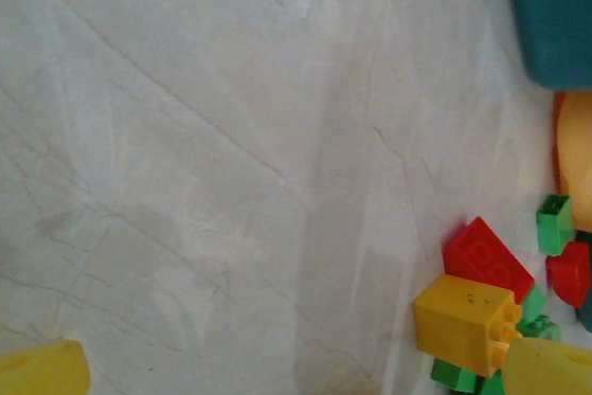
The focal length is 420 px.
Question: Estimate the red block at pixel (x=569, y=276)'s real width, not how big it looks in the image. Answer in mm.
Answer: Something like 37 mm.

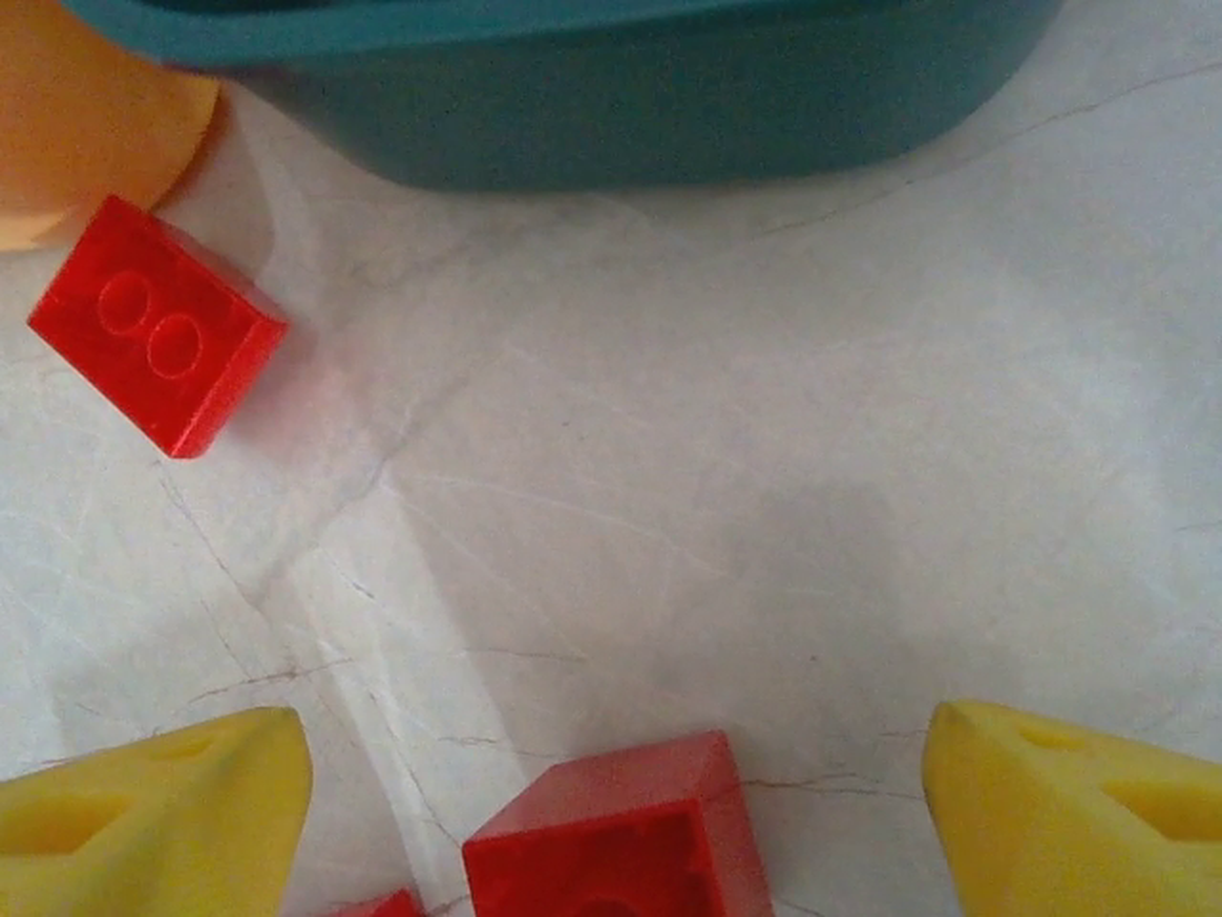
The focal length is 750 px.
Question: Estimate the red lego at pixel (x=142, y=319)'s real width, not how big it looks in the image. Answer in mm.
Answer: Something like 31 mm.

